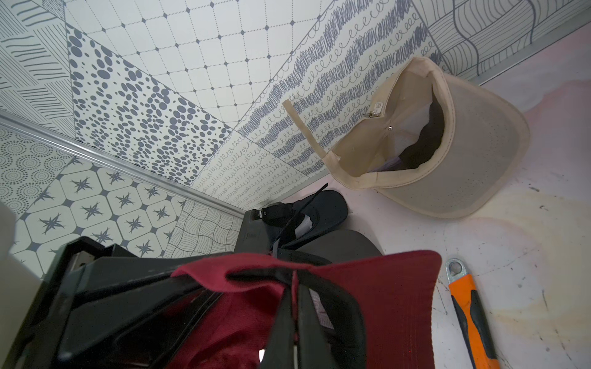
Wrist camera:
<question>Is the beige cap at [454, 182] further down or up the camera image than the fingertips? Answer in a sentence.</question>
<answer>In the camera image, the beige cap at [454, 182] appears further up.</answer>
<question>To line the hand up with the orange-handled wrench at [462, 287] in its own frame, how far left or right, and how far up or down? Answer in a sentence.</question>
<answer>To center the orange-handled wrench at [462, 287] on the tool axis, the gripper moves 8.3 inches right and 5.5 inches down.</answer>
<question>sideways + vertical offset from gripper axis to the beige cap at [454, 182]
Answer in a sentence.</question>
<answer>To center the beige cap at [454, 182] on the tool axis, the gripper moves 9.1 inches right and 1.9 inches down.</answer>
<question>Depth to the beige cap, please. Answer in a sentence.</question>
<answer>The beige cap is at a depth of 11.8 inches.</answer>
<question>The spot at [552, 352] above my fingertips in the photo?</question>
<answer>No.</answer>
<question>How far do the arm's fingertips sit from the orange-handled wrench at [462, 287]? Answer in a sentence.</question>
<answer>The gap between the jaw tips and the orange-handled wrench is about 10.9 inches.</answer>
